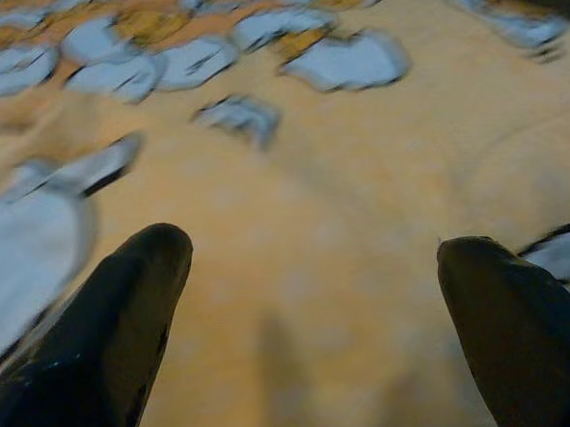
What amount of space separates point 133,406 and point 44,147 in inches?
10.29

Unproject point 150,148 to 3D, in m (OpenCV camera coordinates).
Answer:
(-0.090, -0.043, 0.262)

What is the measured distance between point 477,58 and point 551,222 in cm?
17.5

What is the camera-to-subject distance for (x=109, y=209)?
223 millimetres

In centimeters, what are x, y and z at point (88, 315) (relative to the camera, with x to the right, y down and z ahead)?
(-3.1, 1.6, 6.2)

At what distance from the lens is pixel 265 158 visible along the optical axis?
25.2cm

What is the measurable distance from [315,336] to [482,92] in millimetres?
254

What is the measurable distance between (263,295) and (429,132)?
176 millimetres

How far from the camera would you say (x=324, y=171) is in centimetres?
24.8

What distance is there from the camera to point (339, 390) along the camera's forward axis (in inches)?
6.80

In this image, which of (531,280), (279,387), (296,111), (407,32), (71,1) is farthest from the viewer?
(71,1)

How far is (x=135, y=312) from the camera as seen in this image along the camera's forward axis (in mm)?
69

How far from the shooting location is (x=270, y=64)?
35.0 centimetres

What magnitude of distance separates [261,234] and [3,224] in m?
0.15

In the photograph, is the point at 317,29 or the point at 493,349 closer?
the point at 493,349

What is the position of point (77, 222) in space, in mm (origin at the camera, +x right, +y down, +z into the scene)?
(-115, 5, 216)

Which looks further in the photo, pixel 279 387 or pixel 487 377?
pixel 279 387

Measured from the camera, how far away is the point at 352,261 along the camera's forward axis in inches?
8.06

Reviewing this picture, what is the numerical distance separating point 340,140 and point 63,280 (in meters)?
0.19

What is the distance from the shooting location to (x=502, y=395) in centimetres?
7.4

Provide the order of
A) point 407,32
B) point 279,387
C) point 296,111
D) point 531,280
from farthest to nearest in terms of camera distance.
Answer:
point 407,32
point 296,111
point 279,387
point 531,280

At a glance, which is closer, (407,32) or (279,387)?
(279,387)

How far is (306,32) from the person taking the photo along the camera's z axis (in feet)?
1.31
